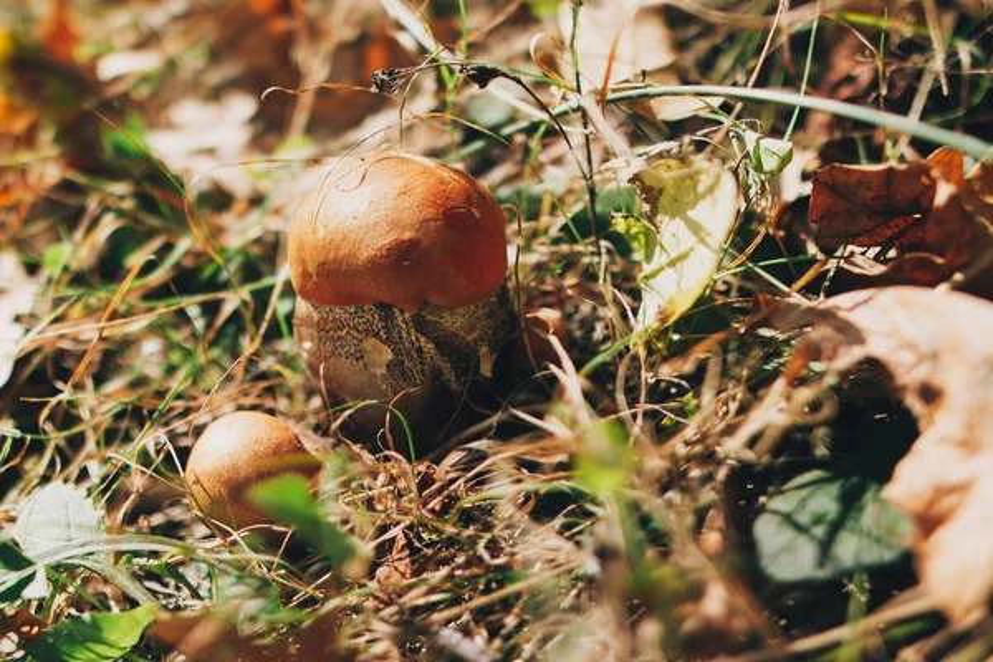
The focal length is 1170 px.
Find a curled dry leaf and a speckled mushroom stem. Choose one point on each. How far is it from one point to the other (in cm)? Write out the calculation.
Curled dry leaf: at (906, 215), depth: about 28.4 cm
Speckled mushroom stem: at (402, 356), depth: about 31.2 cm
Offset in the image plane: about 12.9 cm
Depth offset = 31.2 - 28.4 = 2.8 cm
Straight-line distance = sqrt(offset in the image plane^2 + depth offset^2) = sqrt(12.9^2 + 2.8^2) = 13.2 cm
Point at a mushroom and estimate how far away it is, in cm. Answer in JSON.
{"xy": [401, 288], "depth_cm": 28.7}
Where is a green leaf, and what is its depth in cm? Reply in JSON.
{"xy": [682, 232], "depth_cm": 30.5}
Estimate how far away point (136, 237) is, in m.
0.411
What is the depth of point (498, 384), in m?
0.325
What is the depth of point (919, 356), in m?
0.246
